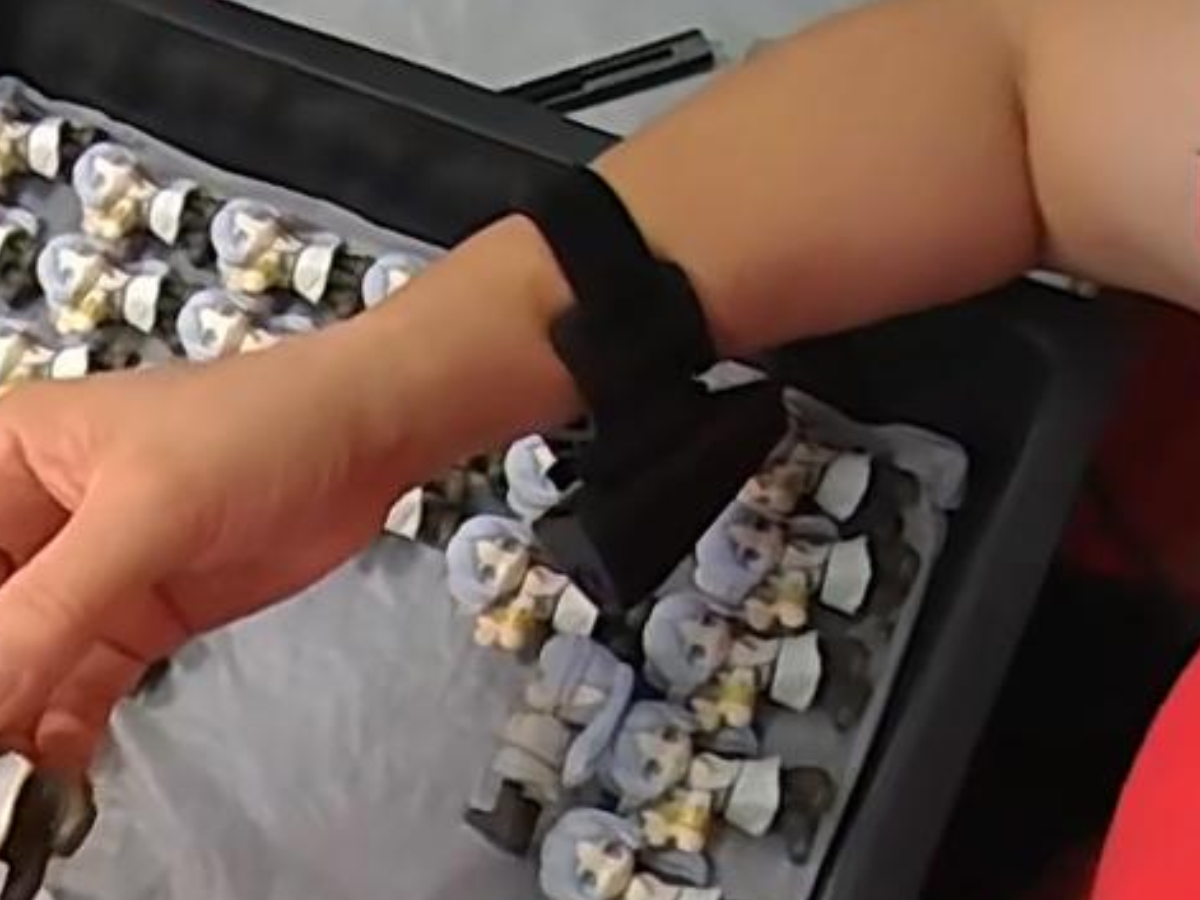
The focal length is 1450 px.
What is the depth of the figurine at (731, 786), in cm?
40.3
